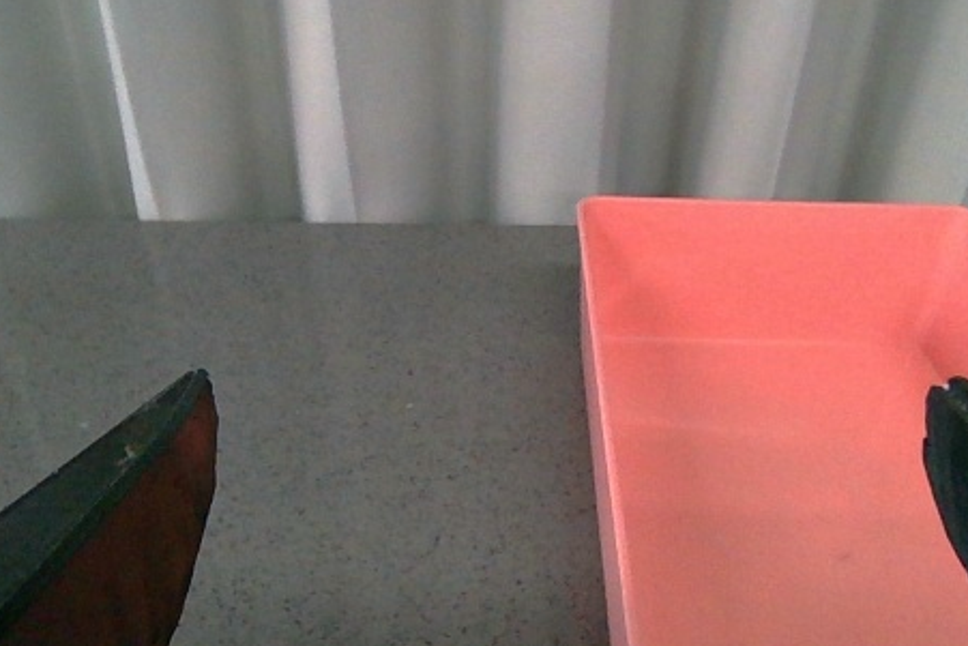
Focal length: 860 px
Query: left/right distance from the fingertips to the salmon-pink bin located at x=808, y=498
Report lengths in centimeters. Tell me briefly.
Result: 16.2 centimetres to the right or so.
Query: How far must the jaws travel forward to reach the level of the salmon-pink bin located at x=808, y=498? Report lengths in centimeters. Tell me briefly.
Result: 23.8 centimetres more.
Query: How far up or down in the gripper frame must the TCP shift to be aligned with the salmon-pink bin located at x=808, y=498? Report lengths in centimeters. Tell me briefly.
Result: 29.0 centimetres down relative to the gripper axis.
